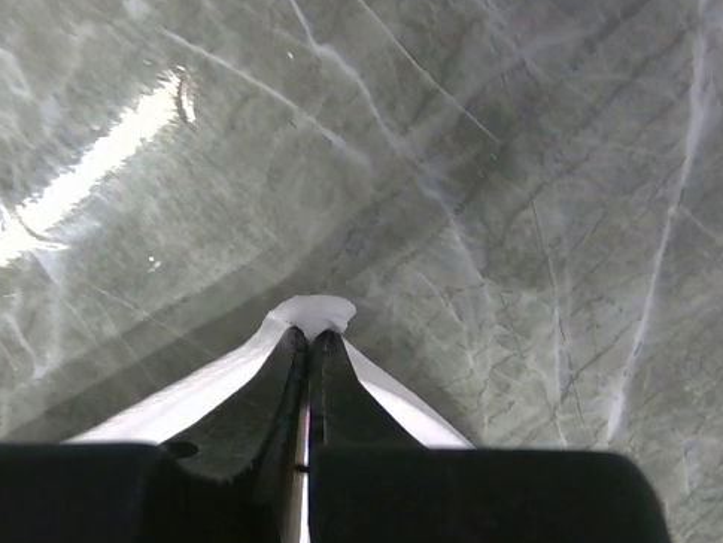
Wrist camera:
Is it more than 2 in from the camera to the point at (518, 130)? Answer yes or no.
Yes

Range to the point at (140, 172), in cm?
14.5 cm

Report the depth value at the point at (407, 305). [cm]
16.8 cm

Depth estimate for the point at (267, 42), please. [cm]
13.2 cm

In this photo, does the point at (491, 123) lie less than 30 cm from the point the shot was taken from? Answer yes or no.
Yes

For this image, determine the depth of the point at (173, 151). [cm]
14.3 cm

